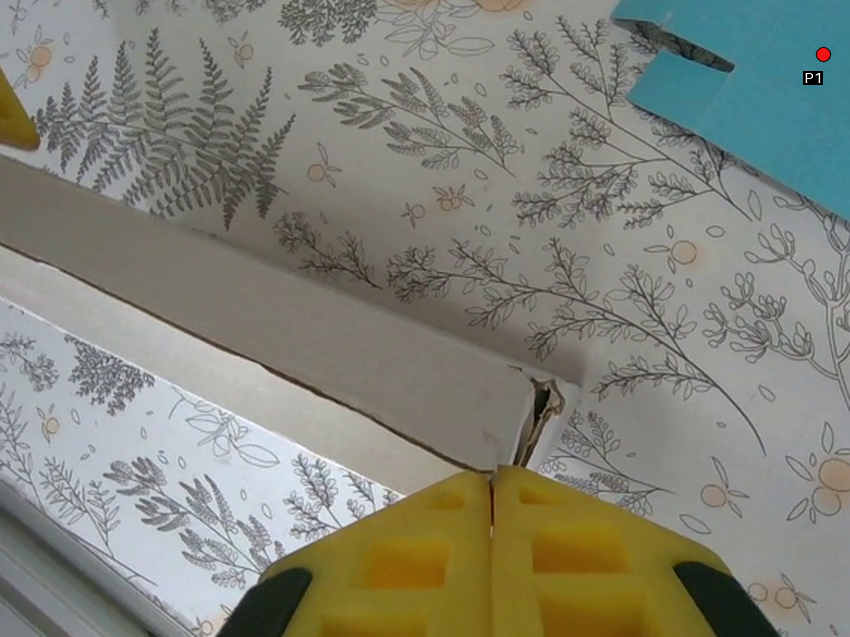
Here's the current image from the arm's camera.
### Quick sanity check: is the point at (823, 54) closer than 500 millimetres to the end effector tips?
Yes

